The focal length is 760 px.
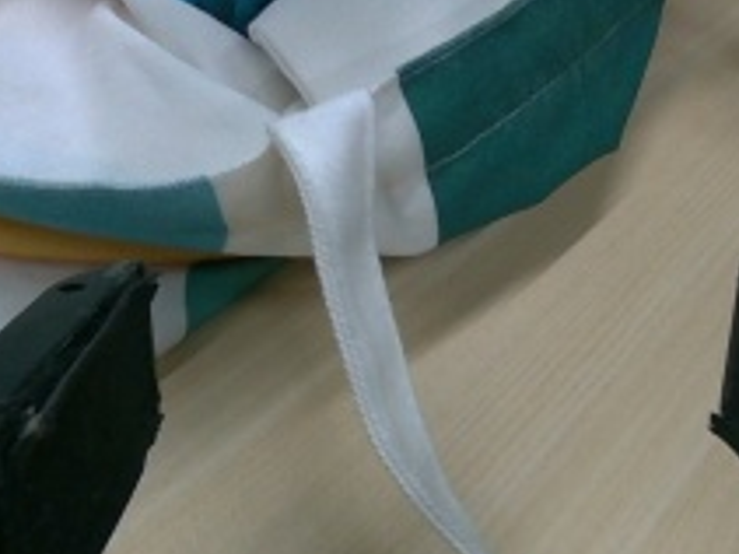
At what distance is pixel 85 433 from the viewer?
78mm

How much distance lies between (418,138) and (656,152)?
129mm

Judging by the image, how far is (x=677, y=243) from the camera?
0.772 feet

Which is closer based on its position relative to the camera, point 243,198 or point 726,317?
point 243,198

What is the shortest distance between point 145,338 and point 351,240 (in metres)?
0.06

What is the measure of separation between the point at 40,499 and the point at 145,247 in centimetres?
11.9

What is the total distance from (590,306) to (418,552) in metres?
0.09

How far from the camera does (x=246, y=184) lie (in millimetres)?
152

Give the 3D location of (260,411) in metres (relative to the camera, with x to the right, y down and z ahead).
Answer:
(-0.026, 0.032, 0.186)

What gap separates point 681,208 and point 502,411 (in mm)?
103

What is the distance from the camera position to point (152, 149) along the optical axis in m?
0.19

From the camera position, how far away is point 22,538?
67 mm

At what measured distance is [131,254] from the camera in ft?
0.61

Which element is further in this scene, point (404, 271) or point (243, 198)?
point (404, 271)

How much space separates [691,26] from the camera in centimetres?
31.5

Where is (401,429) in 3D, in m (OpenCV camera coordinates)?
(0.006, 0.028, 0.140)

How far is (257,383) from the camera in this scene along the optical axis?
0.19 m

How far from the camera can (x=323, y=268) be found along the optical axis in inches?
5.22

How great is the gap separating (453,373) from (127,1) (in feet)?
0.42

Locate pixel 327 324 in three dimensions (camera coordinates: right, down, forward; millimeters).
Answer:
(-11, 12, 204)
